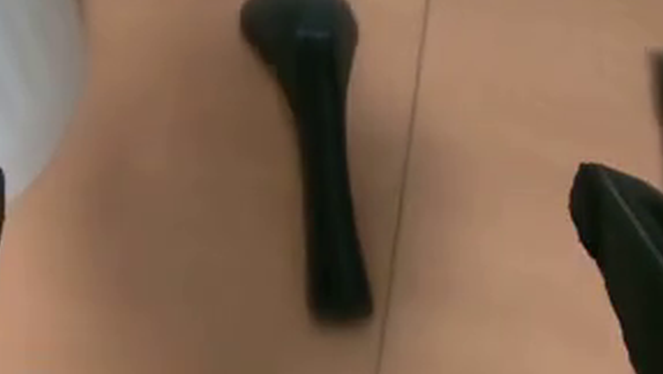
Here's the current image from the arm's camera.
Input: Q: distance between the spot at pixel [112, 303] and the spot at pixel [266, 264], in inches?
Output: 2.4 inches
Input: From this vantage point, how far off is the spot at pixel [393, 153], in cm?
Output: 32.9 centimetres
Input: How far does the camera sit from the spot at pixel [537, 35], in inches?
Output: 14.8 inches
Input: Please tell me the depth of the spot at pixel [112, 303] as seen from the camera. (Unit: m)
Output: 0.276 metres
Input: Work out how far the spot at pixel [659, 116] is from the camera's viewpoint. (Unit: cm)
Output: 35.6 centimetres
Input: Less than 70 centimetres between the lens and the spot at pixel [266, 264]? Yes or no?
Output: Yes
